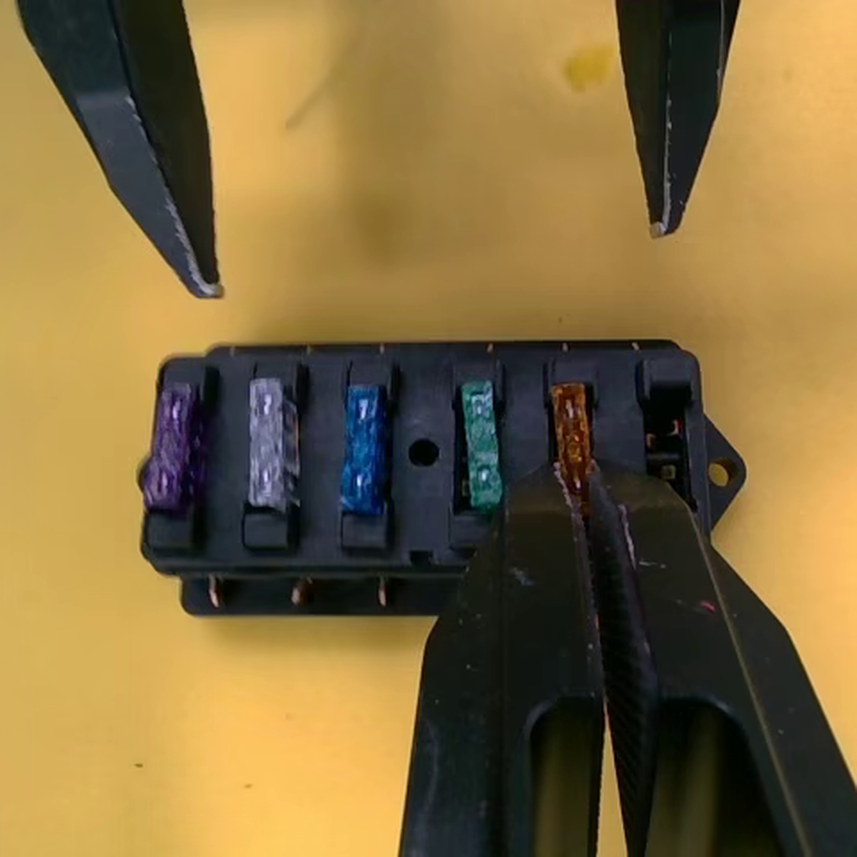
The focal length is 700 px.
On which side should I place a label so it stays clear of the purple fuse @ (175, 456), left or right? right
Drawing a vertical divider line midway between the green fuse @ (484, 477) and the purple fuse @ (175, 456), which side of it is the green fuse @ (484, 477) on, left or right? right
